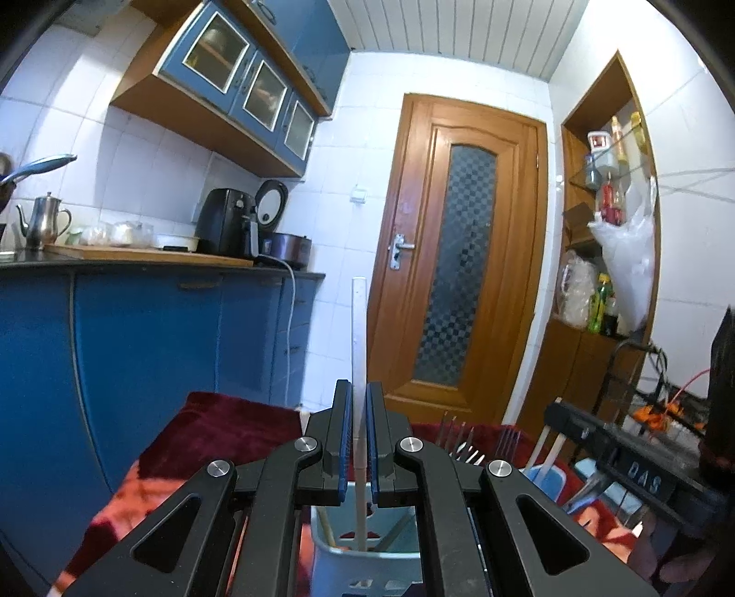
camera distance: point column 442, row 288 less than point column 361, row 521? No.
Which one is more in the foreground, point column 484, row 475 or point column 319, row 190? Point column 484, row 475.
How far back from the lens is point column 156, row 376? About 544 millimetres.
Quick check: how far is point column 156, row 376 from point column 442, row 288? About 1248 millimetres.
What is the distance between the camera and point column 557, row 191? About 1163 millimetres.
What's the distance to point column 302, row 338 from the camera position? About 1454 millimetres.
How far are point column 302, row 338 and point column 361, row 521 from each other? About 1382 millimetres.
